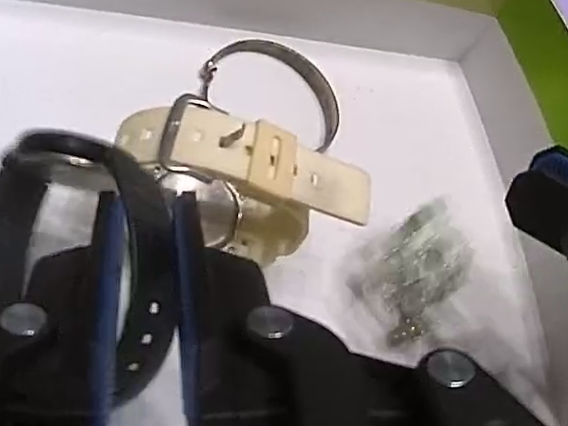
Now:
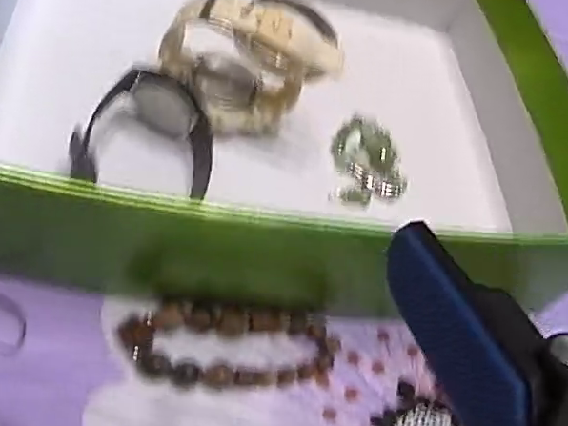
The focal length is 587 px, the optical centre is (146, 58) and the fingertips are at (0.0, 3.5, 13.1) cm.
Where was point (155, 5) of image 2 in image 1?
[86, 64]
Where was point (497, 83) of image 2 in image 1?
[522, 121]
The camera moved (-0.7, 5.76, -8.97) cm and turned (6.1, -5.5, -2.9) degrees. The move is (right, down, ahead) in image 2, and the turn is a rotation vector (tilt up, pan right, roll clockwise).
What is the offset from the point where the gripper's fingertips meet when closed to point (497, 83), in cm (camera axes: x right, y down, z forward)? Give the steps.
Same point in image 1: (522, 121)
Lens distortion: too large to triangulate
Depth ≈ 29.0 cm
Right of the camera ≈ 19.9 cm
Down from the camera ≈ 1.4 cm
From the fingertips = (right, down, depth) − fingertips = (19.9, 1.4, 29.0) − (0.0, 3.5, 13.1) = (19.9, -2.1, 15.9) cm
Between the fingers? no
